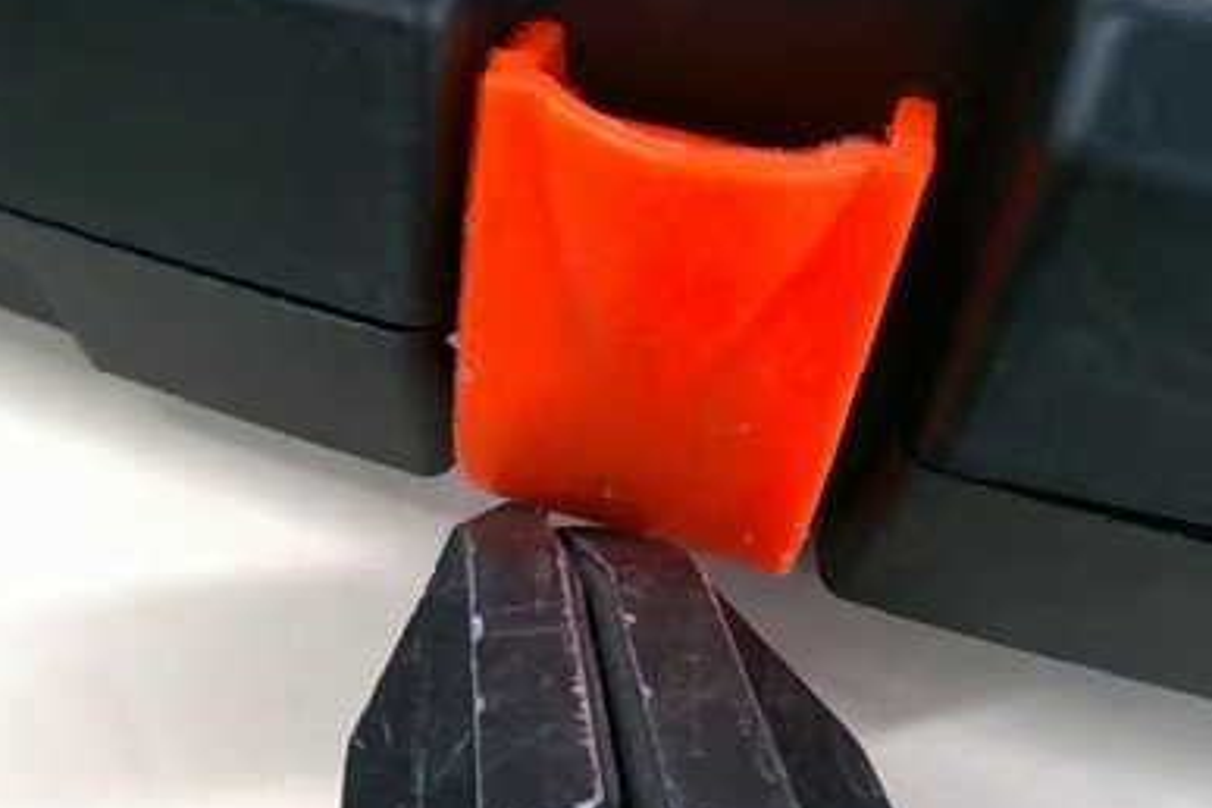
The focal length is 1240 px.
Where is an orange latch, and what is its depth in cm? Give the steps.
Pixel: (684, 292)
Endpoints: (462, 256), (876, 341)
Size in the image = sqrt((876 - 462)**2 + (341 - 256)**2) = 423 px
True size ~ 2.7 cm
Distance from the camera = focal length * true size / size in the image = 1240 * 2.7 / 423 = 7.9 cm
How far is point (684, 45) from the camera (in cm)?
7.4
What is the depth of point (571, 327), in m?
0.079
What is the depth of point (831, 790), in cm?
6.5
